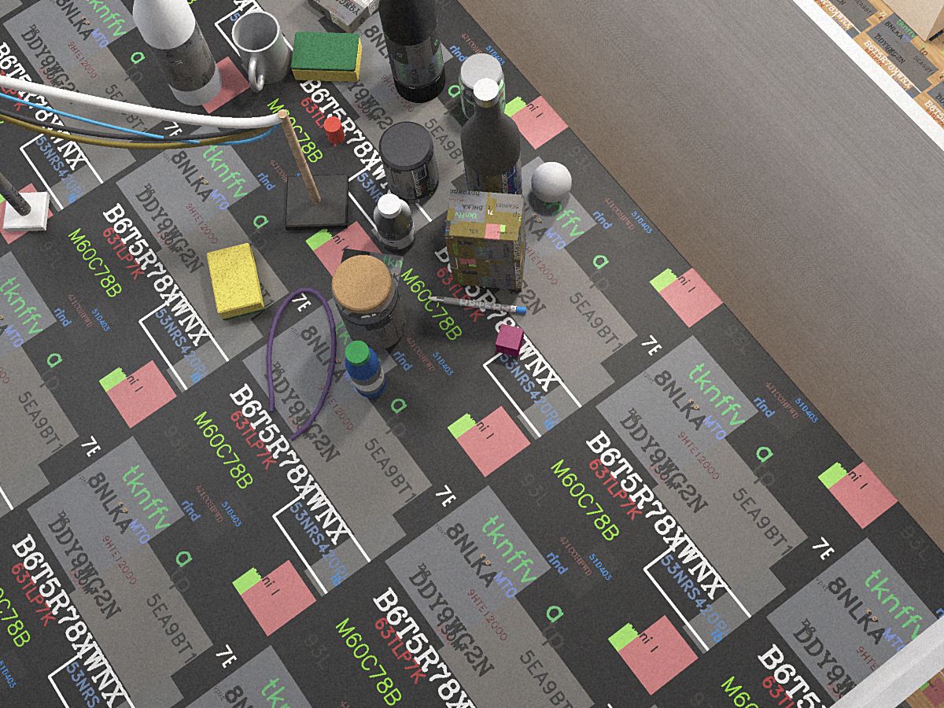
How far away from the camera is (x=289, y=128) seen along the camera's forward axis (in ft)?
5.089

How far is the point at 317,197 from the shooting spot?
1736 mm

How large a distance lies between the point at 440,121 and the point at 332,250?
0.825 feet

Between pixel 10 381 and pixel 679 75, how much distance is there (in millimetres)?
1137

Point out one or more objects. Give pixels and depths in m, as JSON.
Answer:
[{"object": "sponge", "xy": [235, 282], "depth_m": 1.700}, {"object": "pen", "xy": [478, 304], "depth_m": 1.694}]

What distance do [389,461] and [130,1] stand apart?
843 mm

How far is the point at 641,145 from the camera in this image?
2340 millimetres

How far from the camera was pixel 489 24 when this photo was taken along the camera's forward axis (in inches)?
104.68

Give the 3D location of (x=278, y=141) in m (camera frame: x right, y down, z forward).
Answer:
(-0.282, -0.310, 1.804)

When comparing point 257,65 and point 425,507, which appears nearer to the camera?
point 425,507

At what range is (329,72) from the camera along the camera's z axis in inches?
71.20

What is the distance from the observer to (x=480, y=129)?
60.20 inches

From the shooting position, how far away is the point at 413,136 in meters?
1.670

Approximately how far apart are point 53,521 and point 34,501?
4.0 centimetres

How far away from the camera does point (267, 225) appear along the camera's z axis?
5.777 ft

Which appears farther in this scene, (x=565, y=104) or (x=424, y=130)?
(x=565, y=104)

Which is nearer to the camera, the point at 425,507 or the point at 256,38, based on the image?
the point at 425,507

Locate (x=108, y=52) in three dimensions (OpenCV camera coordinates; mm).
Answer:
(-550, -457, 1871)
